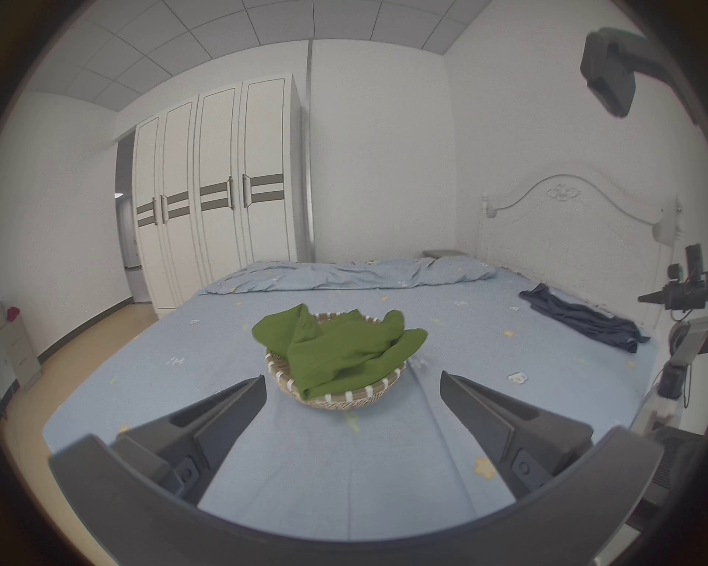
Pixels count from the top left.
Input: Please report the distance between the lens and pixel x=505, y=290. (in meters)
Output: Looks like 0.795 m.
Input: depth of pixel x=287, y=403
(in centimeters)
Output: Approximately 29.8 cm.
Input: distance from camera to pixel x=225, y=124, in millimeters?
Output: Looks like 994 mm.
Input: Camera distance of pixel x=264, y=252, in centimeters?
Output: Pixel x=264, y=252 sits about 133.6 cm away.
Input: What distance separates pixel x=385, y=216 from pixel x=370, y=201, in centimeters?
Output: Approximately 20.8 cm.
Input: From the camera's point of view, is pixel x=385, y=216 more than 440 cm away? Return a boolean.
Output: false
